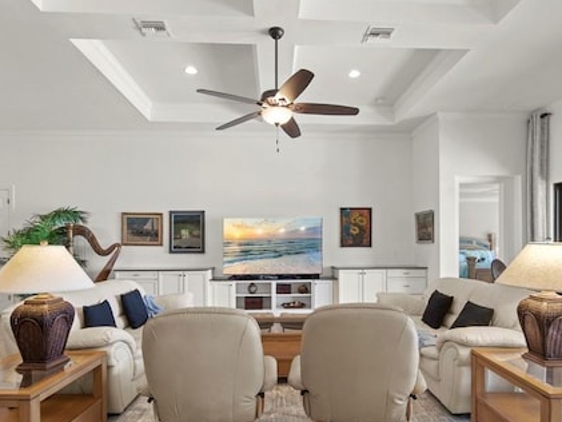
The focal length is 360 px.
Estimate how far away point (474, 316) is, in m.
3.126
